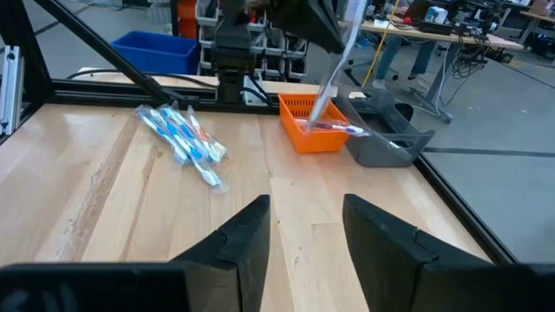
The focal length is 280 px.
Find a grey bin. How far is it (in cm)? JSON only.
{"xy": [390, 148], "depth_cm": 51.0}
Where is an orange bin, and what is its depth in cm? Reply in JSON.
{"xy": [324, 139], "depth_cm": 51.7}
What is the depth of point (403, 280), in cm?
6.4
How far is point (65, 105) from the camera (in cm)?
54.4
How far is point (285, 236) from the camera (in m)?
0.378
